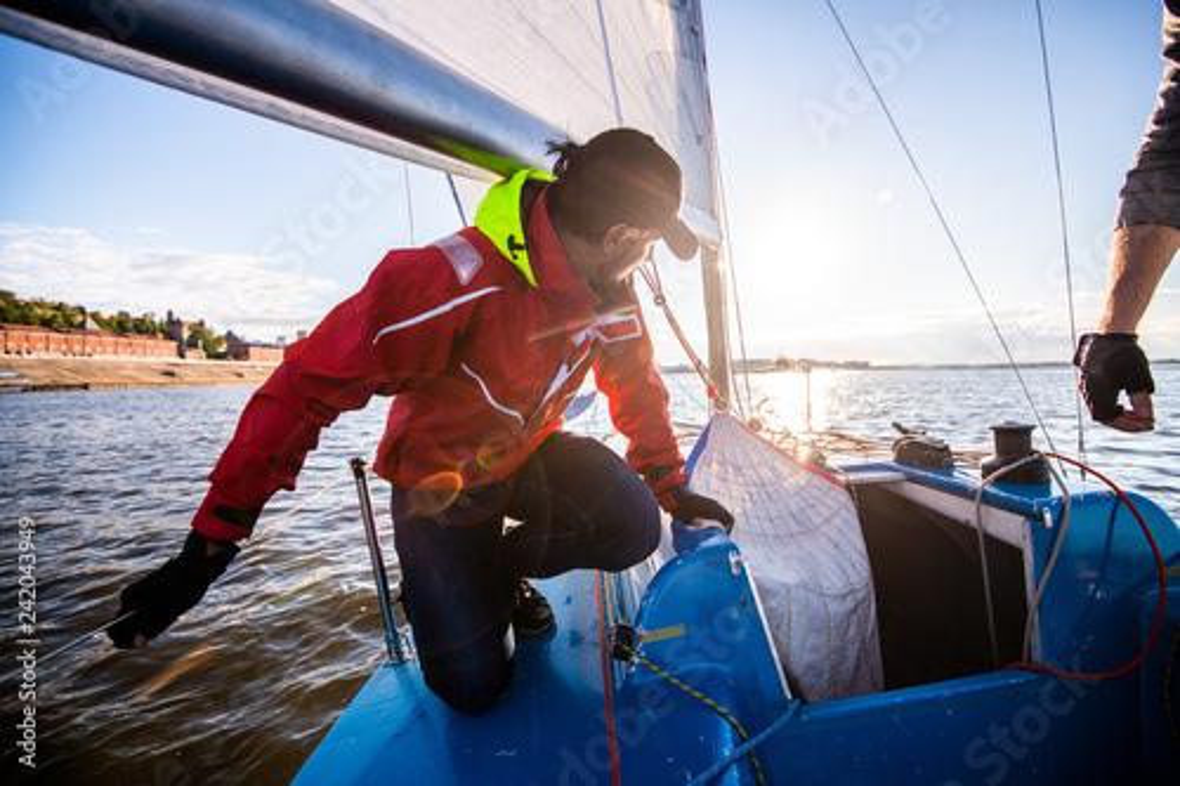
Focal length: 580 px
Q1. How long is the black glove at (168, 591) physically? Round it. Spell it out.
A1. eight inches

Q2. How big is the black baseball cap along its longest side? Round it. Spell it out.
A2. ten inches

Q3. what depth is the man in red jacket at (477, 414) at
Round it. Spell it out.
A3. forty-five inches

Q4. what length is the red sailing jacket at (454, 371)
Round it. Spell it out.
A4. thirty-three inches

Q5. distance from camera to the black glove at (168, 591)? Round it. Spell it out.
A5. thirty-one inches

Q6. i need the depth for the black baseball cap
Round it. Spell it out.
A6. forty inches

